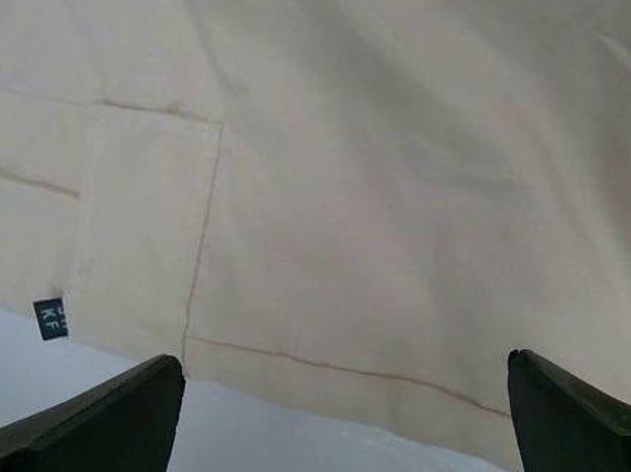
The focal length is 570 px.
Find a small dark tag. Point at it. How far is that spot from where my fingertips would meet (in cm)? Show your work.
Where the fingertips would meet: pixel (343, 365), depth ≈ 14.9 cm
Small dark tag: pixel (51, 316), depth ≈ 28.6 cm
Forward = object depth − fingertip depth = 28.6 − 14.9 = 13.7 cm
Right of the fingertips ≈ -15.2 cm
Down from the fingertips ≈ -0.6 cm
Distance = √(forward² + right² + down²) = √(13.7² + (-15.2)² + (-0.6)²) = 20.5 cm
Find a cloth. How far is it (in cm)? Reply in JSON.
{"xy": [448, 158], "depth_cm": 22.5}
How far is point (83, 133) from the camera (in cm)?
26.2
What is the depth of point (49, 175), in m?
0.271
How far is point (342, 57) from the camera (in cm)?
22.8
